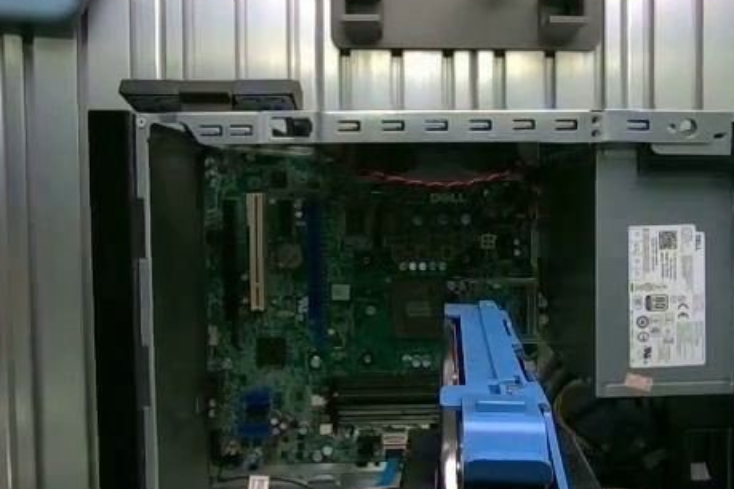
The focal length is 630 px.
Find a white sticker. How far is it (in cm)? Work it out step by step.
Position in the image: (667, 293)
Edges: (667, 226), (667, 366)
Span in the image = 366 − 226 = 140 px
Actual span ≈ 7.7 cm
Distance = focal length × actual span ÷ span in the image = 630 × 7.7 ÷ 140 = 34.6 cm
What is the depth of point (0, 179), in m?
0.473
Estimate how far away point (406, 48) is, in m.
0.483
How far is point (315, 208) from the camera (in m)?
0.470
